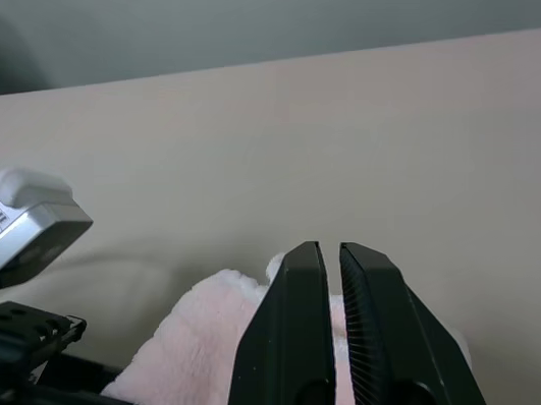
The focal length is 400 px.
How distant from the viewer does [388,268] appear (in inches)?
3.01

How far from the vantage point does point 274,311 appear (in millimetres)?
68

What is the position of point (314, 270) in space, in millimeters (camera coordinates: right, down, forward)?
(8, 13, 76)

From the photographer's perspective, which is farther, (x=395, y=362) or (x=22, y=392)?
(x=22, y=392)

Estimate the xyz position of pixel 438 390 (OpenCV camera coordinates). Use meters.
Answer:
(0.025, 0.028, 0.057)

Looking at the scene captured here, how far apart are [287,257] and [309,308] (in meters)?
0.017

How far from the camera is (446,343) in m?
0.063

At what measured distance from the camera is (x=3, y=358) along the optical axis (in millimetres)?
132

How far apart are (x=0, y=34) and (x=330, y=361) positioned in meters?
1.067

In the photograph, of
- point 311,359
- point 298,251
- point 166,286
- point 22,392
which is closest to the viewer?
point 311,359

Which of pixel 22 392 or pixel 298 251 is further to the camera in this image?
pixel 22 392

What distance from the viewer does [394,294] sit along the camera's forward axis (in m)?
0.070

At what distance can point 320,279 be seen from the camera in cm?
7.4

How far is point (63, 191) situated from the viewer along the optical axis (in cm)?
16.5

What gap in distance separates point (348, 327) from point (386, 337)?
1.9cm

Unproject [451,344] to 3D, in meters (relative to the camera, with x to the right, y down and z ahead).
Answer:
(0.029, 0.023, 0.063)

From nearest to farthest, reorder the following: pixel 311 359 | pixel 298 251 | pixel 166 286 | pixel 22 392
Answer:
pixel 311 359 → pixel 298 251 → pixel 22 392 → pixel 166 286

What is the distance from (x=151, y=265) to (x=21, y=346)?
0.127m

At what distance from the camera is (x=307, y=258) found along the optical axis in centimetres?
8.1

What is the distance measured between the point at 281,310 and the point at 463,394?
3.0 centimetres

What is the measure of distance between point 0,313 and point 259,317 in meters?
0.125

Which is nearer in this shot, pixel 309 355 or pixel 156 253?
pixel 309 355

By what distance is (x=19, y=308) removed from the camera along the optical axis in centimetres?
15.5
